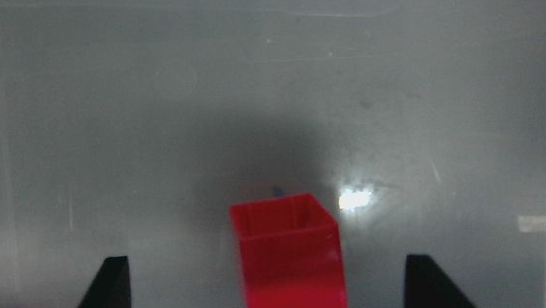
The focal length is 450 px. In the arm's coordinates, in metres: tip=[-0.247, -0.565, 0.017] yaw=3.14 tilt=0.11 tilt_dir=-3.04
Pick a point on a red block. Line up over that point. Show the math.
Red block: pixel (290, 269)
Spot straight below the gripper: (269, 261)
Gap right in the picture ≈ 0.002 m
Gap up in the picture ≈ 0.009 m
Picture right, in the arm's axes = (cos(yaw), sin(yaw)) = (cos(3.14), sin(3.14)) = (-1.000, 0.002)
Picture up, in the arm's axes = (-sin(yaw), cos(yaw)) = (-0.002, -1.000)
Move = gap right · picture right + gap up · picture up = 0.002 · (-1.000, 0.002) + 0.009 · (-0.002, -1.000) = (-0.002, -0.009) m
Goal = tip + move = (-0.247, -0.565) + (-0.002, -0.009) = (-0.249, -0.574) m
Distance to move = √((-0.002)² + (-0.009)²) = 0.009 m
Lined up to begin with (within 0.02 m)? 0.009 < 0.02, so yes
